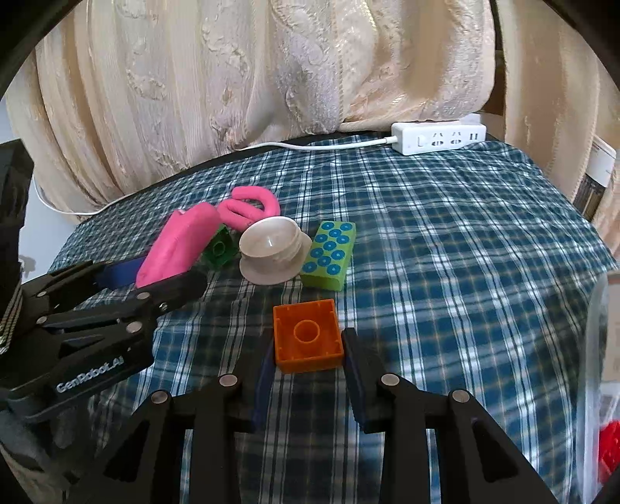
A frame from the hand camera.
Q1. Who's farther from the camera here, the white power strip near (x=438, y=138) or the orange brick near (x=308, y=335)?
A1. The white power strip.

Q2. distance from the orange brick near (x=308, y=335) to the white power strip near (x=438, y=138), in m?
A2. 0.342 meters.

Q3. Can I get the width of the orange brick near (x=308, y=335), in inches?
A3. 1.2 inches.

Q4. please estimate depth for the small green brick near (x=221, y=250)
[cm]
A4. 20.3 centimeters.

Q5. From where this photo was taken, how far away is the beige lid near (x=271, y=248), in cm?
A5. 17.8 centimeters.

